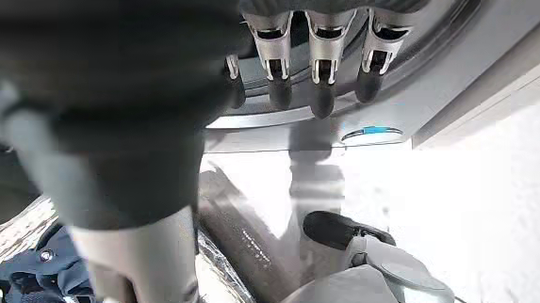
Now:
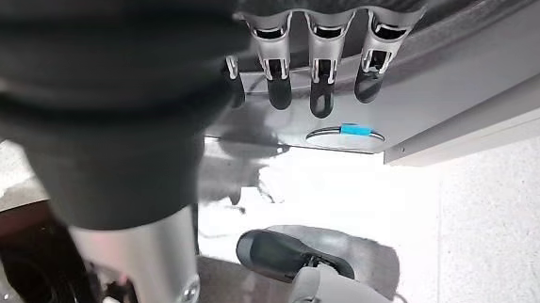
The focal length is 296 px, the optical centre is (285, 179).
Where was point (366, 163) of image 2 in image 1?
[395, 151]
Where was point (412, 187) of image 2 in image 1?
[441, 164]
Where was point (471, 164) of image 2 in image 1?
[496, 135]
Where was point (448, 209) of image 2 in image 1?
[477, 178]
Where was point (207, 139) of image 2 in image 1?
[267, 151]
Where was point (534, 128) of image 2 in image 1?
[491, 116]
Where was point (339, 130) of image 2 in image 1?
[363, 132]
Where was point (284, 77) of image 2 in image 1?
on the gripper
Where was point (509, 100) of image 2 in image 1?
[463, 101]
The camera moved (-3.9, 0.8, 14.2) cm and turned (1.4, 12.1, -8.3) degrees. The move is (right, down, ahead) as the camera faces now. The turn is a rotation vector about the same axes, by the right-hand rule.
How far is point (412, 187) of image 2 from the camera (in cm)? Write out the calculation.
Same point in image 1: (441, 164)
Lens distortion: small
With the camera's turn undone = (441, 164) rotated by (-1.4, -12.1, 8.3) degrees = (368, 189)
Disparity in x = 368 − 412 = -44 px
Pixels from centre = 368 − 285 = 83 px
Depth = (focal length × move right − pixels from centre × move ahead) / disparity = (296 × (-3.9) − 83 × 14.2) / (-44) = (-1154.4 − 1178.6) / (-44) = -2333 / (-44) = 53.0 cm
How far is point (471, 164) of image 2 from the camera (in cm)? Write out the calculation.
Same point in image 1: (496, 135)
Lens distortion: small
With the camera's turn undone = (496, 135) rotated by (-1.4, -12.1, 8.3) degrees = (416, 170)
Disparity in x = 416 − 471 = -55 px
Pixels from centre = 416 − 285 = 131 px
Depth = (focal length × move right − pixels from centre × move ahead) / disparity = (296 × (-3.9) − 131 × 14.2) / (-55) = (-1154.4 − 1860.2) / (-55) = -3014.6 / (-55) = 54.8 cm
